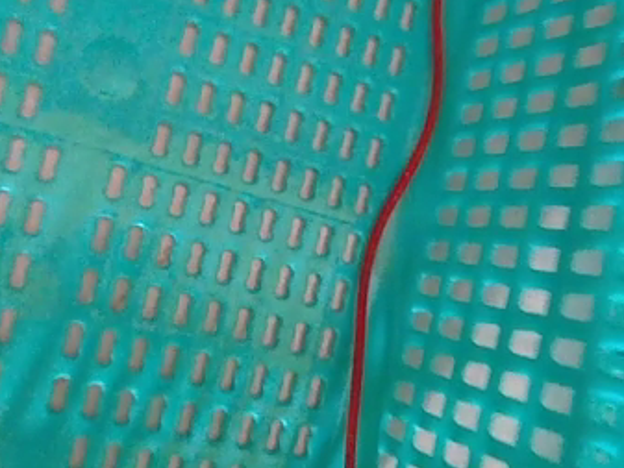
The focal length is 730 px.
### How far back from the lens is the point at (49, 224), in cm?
Roughly 19.9 cm.

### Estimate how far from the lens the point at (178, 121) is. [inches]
Roughly 8.3 in.

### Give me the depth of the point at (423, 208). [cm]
Roughly 22.3 cm.

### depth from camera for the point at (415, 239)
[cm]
Roughly 22.2 cm.

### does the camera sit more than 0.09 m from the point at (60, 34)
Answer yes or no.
Yes.

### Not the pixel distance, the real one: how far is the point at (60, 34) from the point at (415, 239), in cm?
Roughly 11.7 cm.

